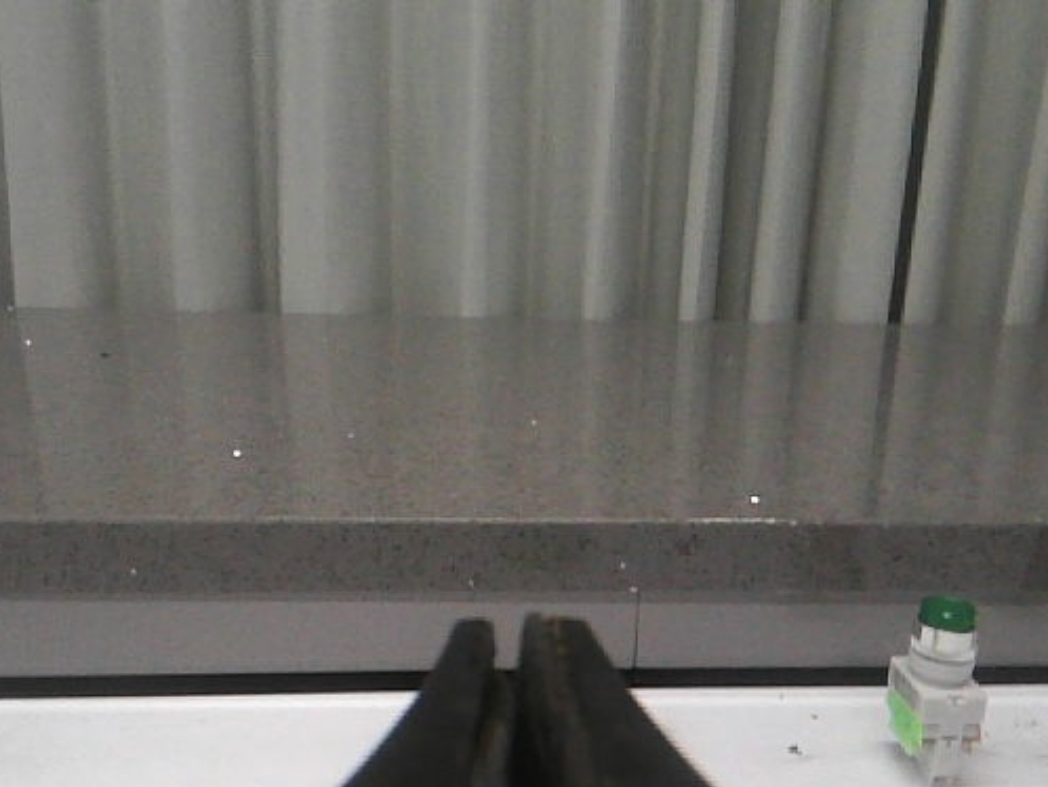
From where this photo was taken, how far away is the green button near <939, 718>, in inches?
17.9 inches, roughly.
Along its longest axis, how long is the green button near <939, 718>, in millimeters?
Around 85 millimeters, longest side.
